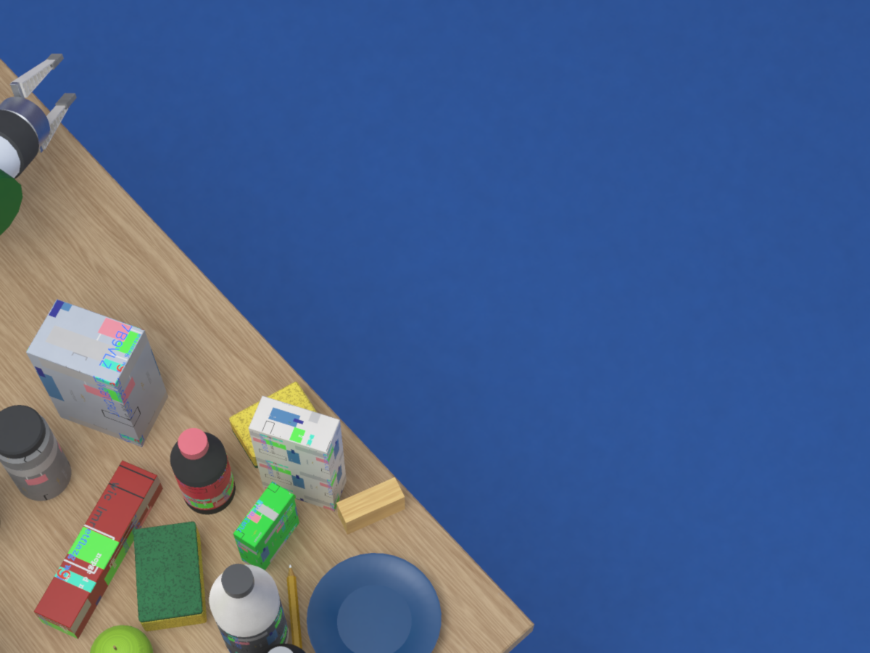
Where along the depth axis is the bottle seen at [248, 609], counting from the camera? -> About 1.34 metres.
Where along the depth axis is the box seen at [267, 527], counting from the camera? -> About 1.46 metres.
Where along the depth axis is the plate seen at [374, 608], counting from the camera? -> About 1.50 metres.
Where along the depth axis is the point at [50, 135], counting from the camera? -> About 1.69 metres.
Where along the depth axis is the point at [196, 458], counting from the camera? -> About 1.45 metres.
